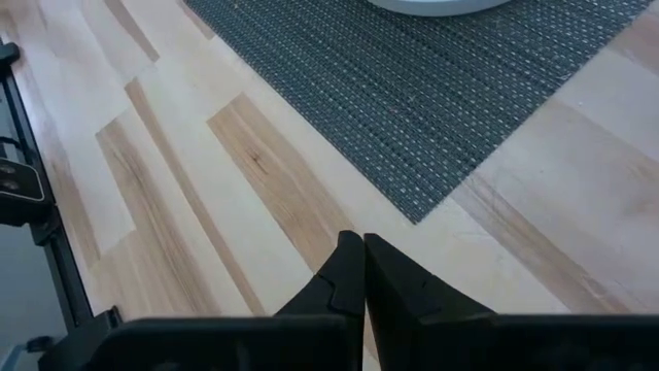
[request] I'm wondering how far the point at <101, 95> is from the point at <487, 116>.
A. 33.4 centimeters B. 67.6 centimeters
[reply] A.
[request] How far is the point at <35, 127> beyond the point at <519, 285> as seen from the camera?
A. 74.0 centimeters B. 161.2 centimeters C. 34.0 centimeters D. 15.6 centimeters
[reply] D.
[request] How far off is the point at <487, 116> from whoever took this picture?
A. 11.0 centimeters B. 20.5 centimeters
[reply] B.
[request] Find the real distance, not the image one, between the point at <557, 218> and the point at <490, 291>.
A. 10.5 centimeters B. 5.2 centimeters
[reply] B.
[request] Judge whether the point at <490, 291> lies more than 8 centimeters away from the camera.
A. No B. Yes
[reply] B.
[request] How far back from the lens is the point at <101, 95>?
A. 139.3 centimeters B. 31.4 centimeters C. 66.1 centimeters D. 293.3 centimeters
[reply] B.
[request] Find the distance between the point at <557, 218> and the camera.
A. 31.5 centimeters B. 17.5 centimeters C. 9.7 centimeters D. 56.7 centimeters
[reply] B.
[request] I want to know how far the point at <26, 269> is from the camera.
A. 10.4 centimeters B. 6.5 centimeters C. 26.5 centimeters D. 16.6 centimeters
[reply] C.
